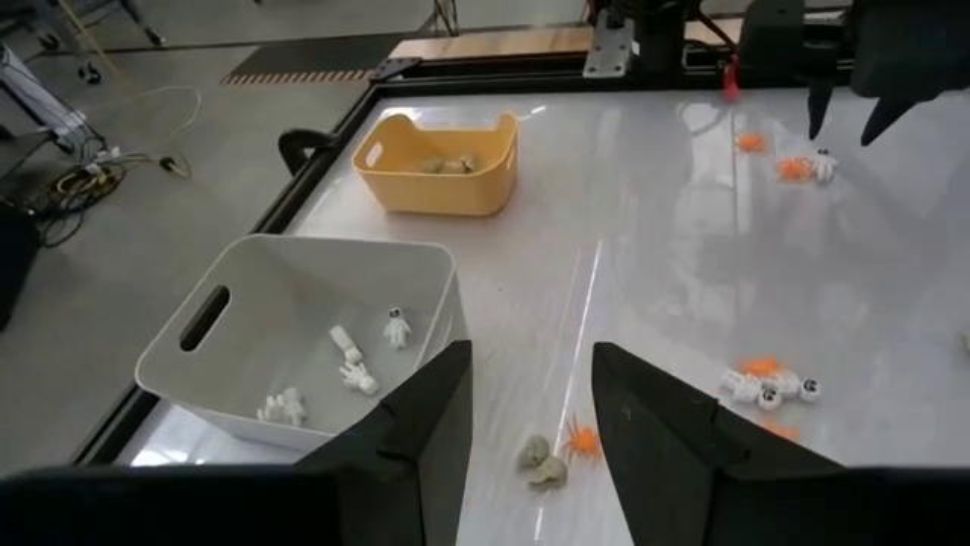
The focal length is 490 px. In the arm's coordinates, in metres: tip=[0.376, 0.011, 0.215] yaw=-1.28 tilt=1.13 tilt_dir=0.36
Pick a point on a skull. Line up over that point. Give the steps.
Skull: pixel (537, 458)
Spot straight below the gripper: below the picture
Offset right in the picture ≈ -0.014 m
Offset up in the picture ≈ 0.070 m
Picture right, in the arm's axes = (cos(yaw), sin(yaw)) = (cos(-1.28), sin(-1.28)) = (0.287, -0.958)
Picture up, in the arm's axes = (-sin(yaw), cos(yaw)) = (0.958, 0.287)
Move = offset right × picture right + offset up × picture up = -0.014 × (0.287, -0.958) + 0.070 × (0.958, 0.287) = (0.063, 0.034) m
Target = tip + move = (0.376, 0.011) + (0.063, 0.034) = (0.439, 0.045) m
Length of the move = √(0.063² + 0.034²) = 0.072 m
Lined up before the move (within 0.02 m)? 0.072 ≥ 0.02, so no
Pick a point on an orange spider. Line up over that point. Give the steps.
Orange spider: pixel (581, 442)
Spot straight below the gripper: below the picture
Offset right in the picture ≈ 0.015 m
Offset up in the picture ≈ 0.082 m
Picture right, in the arm's axes = (cos(yaw), sin(yaw)) = (cos(-1.28), sin(-1.28)) = (0.287, -0.958)
Picture up, in the arm's axes = (-sin(yaw), cos(yaw)) = (0.958, 0.287)
Move = offset right × picture right + offset up × picture up = 0.015 × (0.287, -0.958) + 0.082 × (0.958, 0.287) = (0.083, 0.009) m
Target = tip + move = (0.376, 0.011) + (0.083, 0.009) = (0.459, 0.020) m
Length of the move = √(0.083² + 0.009²) = 0.083 m
Lined up before the move (within 0.02 m)? 0.083 ≥ 0.02, so no
